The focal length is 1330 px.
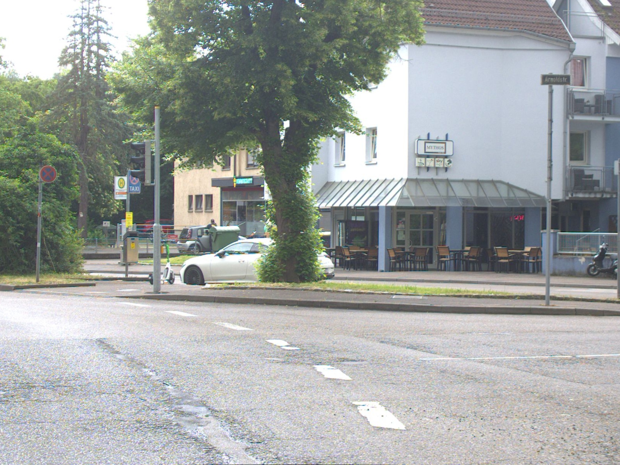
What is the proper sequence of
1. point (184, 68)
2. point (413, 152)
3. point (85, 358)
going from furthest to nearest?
point (413, 152), point (184, 68), point (85, 358)

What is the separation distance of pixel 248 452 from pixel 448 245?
43.8 meters

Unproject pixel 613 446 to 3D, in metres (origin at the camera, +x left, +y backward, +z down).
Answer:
(-2.13, -9.34, 1.49)

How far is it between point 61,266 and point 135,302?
1114 cm

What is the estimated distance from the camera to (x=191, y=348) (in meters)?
16.0

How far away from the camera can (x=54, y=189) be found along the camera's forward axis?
36.2m

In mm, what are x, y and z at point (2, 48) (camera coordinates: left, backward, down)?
(18404, -79243, -10942)

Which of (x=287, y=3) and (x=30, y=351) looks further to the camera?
(x=287, y=3)

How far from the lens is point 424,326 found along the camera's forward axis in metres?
20.4

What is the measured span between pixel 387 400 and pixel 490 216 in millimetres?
46227

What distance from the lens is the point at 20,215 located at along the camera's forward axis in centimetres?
3513

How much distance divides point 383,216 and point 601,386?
41.9 meters

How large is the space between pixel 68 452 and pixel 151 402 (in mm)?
2357

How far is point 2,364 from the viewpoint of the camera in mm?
13979

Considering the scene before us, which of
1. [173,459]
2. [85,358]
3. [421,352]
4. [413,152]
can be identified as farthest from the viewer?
[413,152]

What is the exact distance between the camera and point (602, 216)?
2037 inches

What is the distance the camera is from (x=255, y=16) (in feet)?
100

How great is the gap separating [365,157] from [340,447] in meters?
42.9

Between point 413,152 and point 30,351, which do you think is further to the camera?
point 413,152

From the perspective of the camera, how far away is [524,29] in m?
48.8

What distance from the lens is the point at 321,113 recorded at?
29336mm

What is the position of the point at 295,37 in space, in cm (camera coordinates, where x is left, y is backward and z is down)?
(31, -2912, -425)

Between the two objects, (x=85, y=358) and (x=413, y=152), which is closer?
(x=85, y=358)
